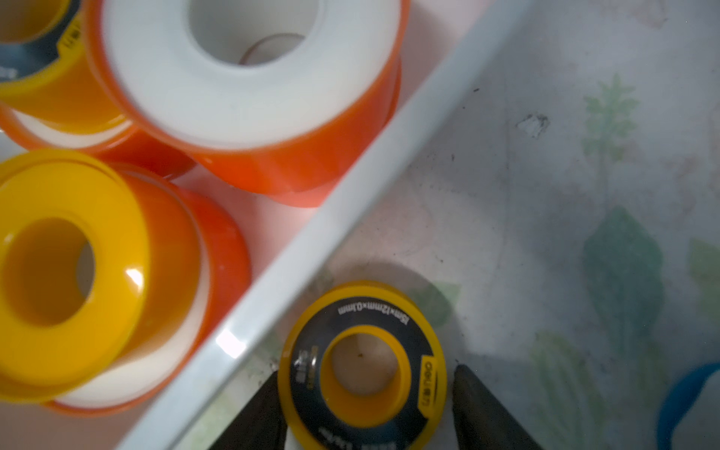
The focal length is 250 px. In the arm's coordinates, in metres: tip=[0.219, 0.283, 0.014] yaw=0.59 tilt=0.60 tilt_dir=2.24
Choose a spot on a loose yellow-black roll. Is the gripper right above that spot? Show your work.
Loose yellow-black roll: pixel (374, 312)
Going straight down, the gripper lands at: (364, 375)
Gap right in the image ≈ 0.004 m
Gap up in the image ≈ 0.024 m
Image right, in the arm's axes = (cos(yaw), sin(yaw)) = (cos(0.59), sin(0.59)) = (0.831, 0.556)
Image up, in the arm's axes = (-sin(yaw), cos(yaw)) = (-0.556, 0.831)
Move = gap right * image right + gap up * image up = 0.004 * (0.831, 0.556) + 0.024 * (-0.556, 0.831) = (-0.010, 0.022) m
Goal = tip + move = (0.219, 0.283) + (-0.010, 0.022) = (0.209, 0.305) m
Length of the move = sqrt((-0.010)^2 + 0.022^2) = 0.024 m
Lined up (within 0.02 m)? 0.024 >= 0.02, so no
